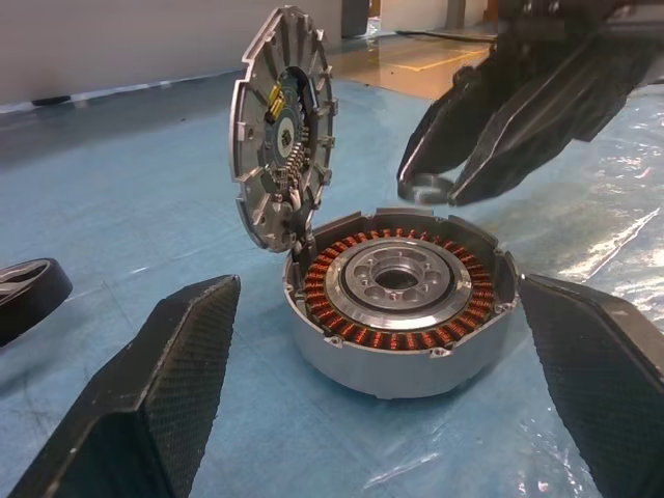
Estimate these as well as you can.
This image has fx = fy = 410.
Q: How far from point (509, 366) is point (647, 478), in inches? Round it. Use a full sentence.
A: The actual distance between point (647, 478) and point (509, 366) is close to 4 inches.
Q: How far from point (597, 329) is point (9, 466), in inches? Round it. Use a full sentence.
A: The actual distance between point (9, 466) and point (597, 329) is close to 7 inches.
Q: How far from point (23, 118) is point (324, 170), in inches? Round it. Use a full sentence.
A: The actual distance between point (324, 170) and point (23, 118) is close to 21 inches.
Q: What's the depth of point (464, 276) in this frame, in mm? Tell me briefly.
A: Along the camera's viewing axis, point (464, 276) is 164 millimeters out.
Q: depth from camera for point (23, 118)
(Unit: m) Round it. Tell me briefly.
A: Looking through the camera, point (23, 118) is about 0.51 meters away.
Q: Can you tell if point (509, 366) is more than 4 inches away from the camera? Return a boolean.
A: True
